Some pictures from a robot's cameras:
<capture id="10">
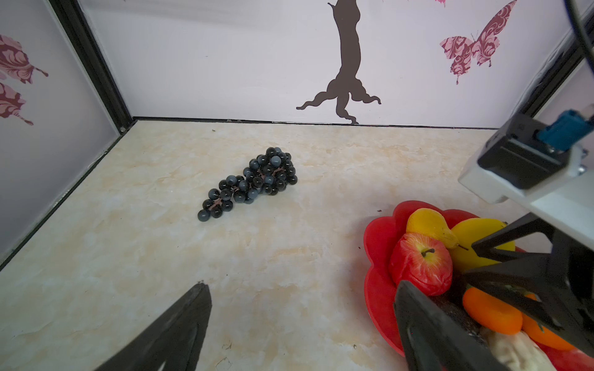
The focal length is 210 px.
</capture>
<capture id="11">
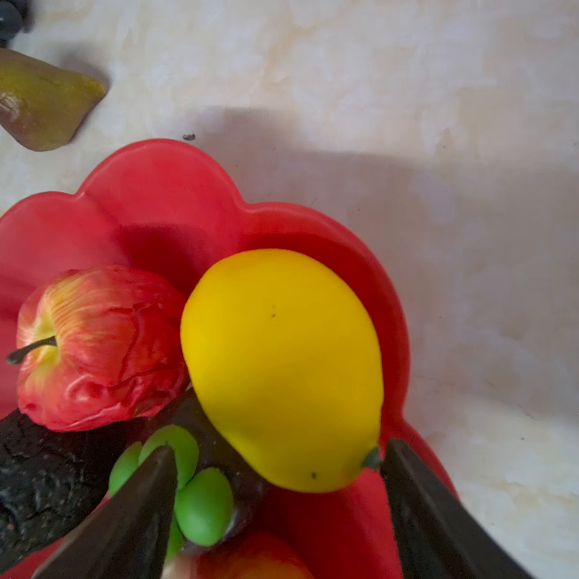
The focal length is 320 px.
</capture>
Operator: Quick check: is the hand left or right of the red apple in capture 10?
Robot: left
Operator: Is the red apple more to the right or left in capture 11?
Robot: left
